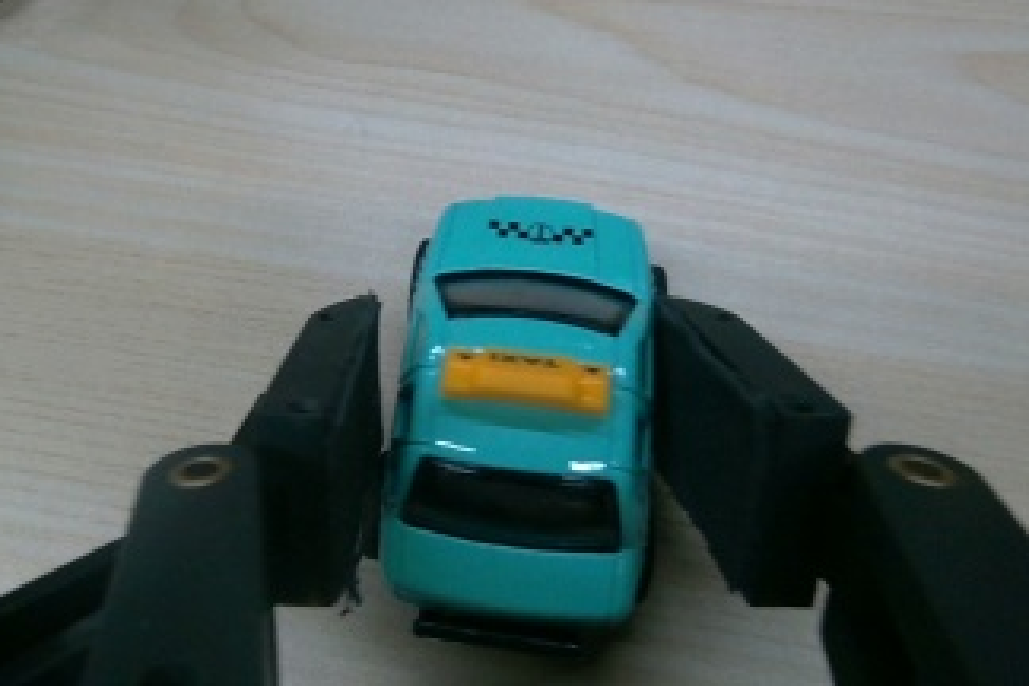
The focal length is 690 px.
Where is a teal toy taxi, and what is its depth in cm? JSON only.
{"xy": [516, 487], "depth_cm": 8.0}
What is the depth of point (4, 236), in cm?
13.7
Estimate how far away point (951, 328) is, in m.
0.120
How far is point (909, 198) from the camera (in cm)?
13.0
